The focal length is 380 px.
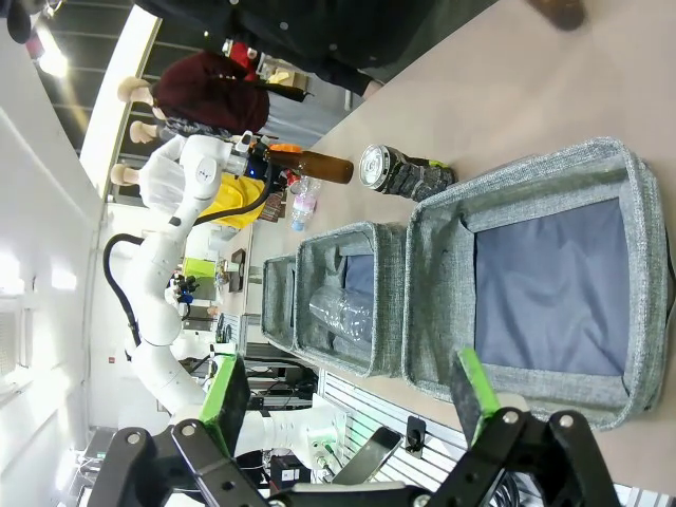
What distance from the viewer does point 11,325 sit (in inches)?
86.35

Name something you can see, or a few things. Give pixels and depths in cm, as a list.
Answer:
- Can basket (646, 286): 19.9 cm
- black can (397, 171): 45.6 cm

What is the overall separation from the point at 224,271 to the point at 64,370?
2.825 metres

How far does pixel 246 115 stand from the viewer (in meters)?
1.949

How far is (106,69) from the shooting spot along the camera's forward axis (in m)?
4.728

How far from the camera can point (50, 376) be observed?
305.1 cm

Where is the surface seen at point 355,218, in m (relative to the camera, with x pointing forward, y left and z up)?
(0.785, -0.033, 0.089)

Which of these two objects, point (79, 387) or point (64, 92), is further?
point (79, 387)

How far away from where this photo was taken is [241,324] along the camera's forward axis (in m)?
2.358

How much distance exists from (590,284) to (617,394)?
0.105m

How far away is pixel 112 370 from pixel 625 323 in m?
6.140

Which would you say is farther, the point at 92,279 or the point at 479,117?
the point at 92,279

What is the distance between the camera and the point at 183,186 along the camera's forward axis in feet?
7.567

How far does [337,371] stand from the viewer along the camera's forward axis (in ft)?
2.516

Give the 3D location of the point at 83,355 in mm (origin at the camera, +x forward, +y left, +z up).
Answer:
(4493, 3628, -1340)

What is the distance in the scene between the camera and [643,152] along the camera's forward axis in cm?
25.9

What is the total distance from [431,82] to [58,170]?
3.817 meters

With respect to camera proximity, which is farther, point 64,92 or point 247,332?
point 64,92
